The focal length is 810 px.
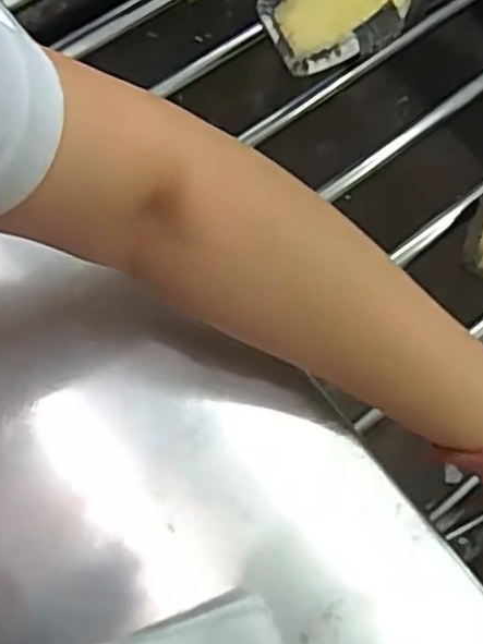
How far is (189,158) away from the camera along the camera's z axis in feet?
1.106

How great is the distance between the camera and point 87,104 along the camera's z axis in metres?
0.320

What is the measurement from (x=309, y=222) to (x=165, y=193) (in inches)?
2.75

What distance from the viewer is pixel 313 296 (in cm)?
37.9

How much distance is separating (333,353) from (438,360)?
4.9cm

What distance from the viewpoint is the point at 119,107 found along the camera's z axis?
0.325 meters

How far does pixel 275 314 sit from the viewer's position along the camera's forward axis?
1.267 feet

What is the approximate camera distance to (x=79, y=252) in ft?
1.183

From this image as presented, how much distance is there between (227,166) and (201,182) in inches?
0.55

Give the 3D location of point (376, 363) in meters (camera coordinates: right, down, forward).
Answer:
(0.063, 0.018, 0.395)

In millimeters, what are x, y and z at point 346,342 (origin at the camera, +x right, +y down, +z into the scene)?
(49, 8, 392)

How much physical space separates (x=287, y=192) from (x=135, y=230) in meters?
0.071

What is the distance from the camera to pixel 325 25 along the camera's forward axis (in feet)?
1.611

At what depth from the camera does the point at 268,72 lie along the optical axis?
82.3 centimetres

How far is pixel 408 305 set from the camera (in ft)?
1.268

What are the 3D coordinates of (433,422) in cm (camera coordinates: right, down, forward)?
(9.0, 4.5, 40.5)
